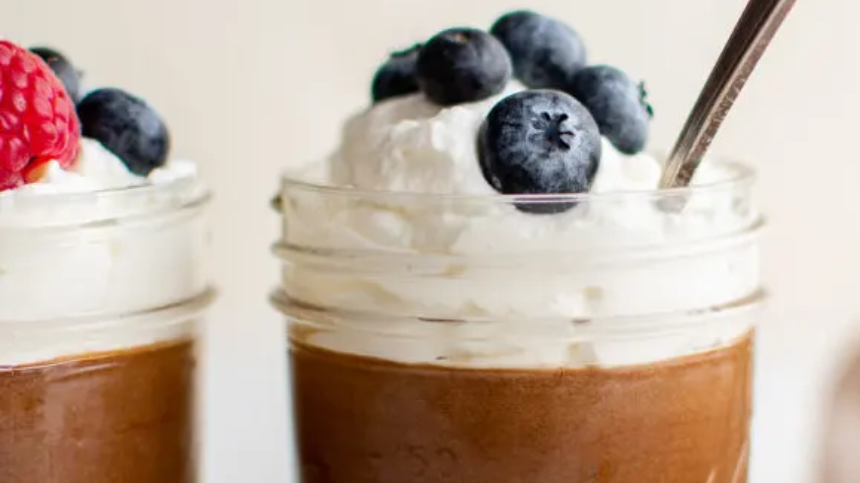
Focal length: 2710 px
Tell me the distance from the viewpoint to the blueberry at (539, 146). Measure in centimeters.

approx. 35.2 centimeters

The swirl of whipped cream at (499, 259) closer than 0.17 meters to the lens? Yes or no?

no

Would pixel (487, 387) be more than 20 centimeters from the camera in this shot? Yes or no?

yes

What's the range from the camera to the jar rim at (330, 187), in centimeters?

approx. 36.6 centimeters

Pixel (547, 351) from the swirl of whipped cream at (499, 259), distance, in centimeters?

approx. 1.4 centimeters

